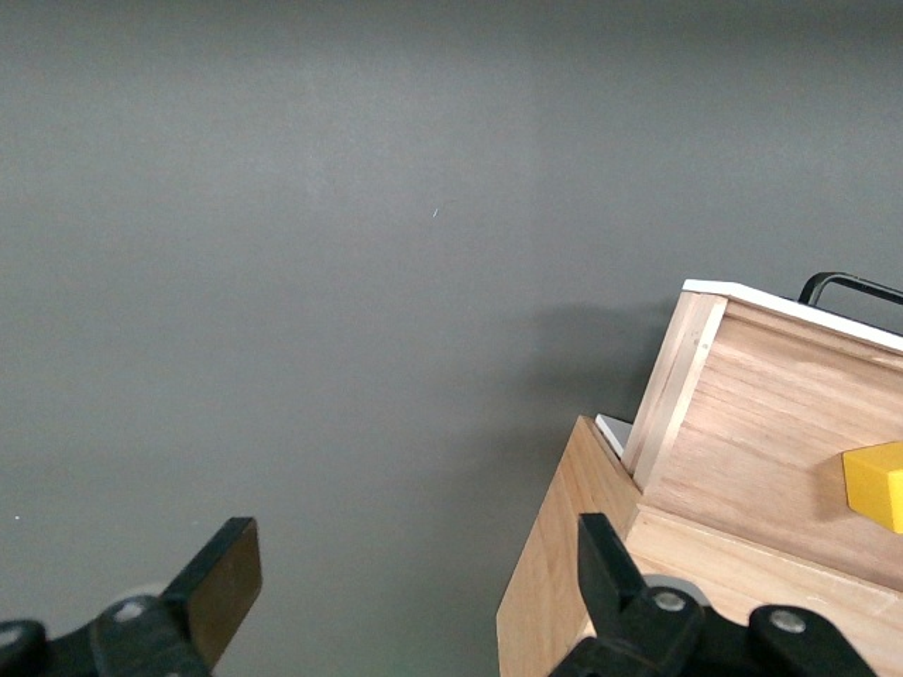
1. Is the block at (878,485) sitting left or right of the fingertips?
right
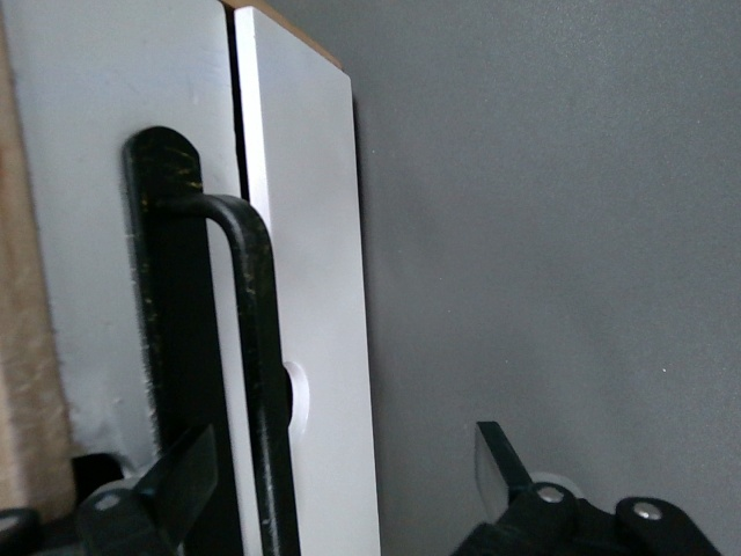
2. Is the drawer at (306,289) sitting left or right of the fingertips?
left
